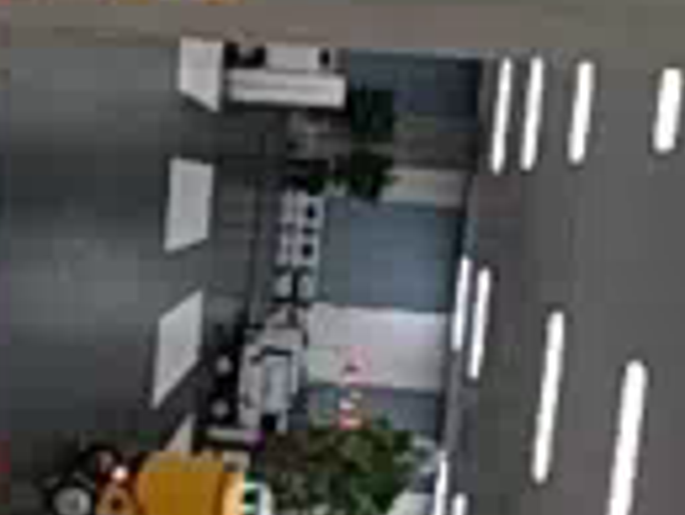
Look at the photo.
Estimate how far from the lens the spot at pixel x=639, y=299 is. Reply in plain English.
The estimated depth of the spot at pixel x=639, y=299 from the camera is 6.65 m.
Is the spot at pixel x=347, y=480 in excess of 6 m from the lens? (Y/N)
Y
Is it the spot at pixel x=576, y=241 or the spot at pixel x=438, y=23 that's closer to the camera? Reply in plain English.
For the spot at pixel x=576, y=241 versus the spot at pixel x=438, y=23, closer to the camera is the spot at pixel x=438, y=23.
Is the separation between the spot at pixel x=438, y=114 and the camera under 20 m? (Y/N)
Y
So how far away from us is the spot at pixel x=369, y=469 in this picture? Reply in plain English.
The distance from the camera to the spot at pixel x=369, y=469 is 9.51 m.
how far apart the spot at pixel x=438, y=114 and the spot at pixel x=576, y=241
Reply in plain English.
The vector from the spot at pixel x=438, y=114 to the spot at pixel x=576, y=241 has a length of 4.62 m.
